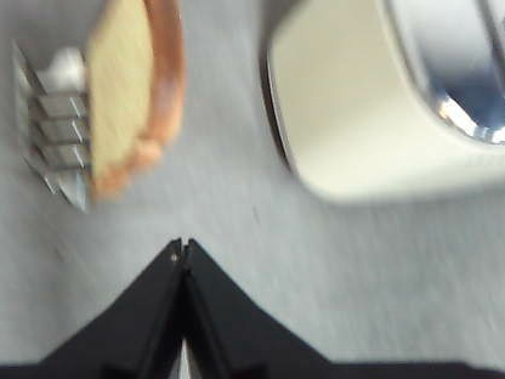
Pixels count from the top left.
Question: Sliding the toaster seen at (414,66) toward the bread seen at (134,45)? Push it left or right, as the camera sees it?
[A] right
[B] left
Answer: B

Question: If the robot turned its wrist camera as little as possible so that the bread seen at (134,45) just slipped out of view, would it turn left or right?
[A] left
[B] right
Answer: B

